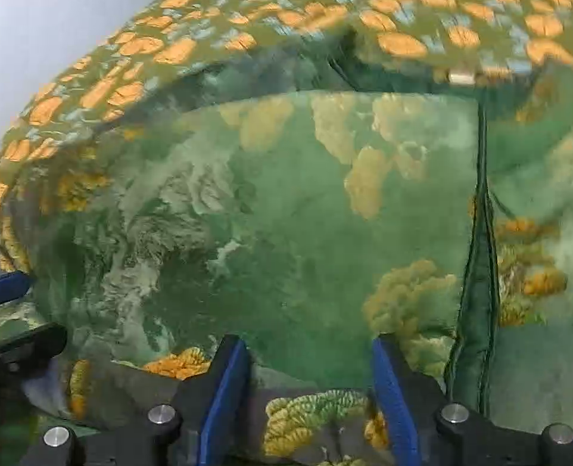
<question>Is it the case that point [195, 406] is closer to the camera than point [266, 3]? Write 1 for yes and 0 for no.</question>
<answer>1</answer>
<question>Point [429, 42] is how far from point [266, 3]? Measure in cm.</question>
<answer>22 centimeters.</answer>
<question>From the viewpoint of this shot, is point [305, 328] under 30 centimeters away? Write 1 for yes and 0 for no.</question>
<answer>1</answer>
<question>Estimate how far from the lens point [505, 241] is. Measure in cm.</question>
<answer>12 centimeters.</answer>
<question>Compared with point [20, 100], is point [524, 411] farther from the camera? Write 1 for yes and 0 for no.</question>
<answer>0</answer>
<question>Tell me the distance from the viewpoint to point [429, 42]. Measure in cm.</question>
<answer>24 centimeters.</answer>
<question>How far is point [20, 100] from point [195, 406]? Measure in cm.</question>
<answer>182 centimeters.</answer>
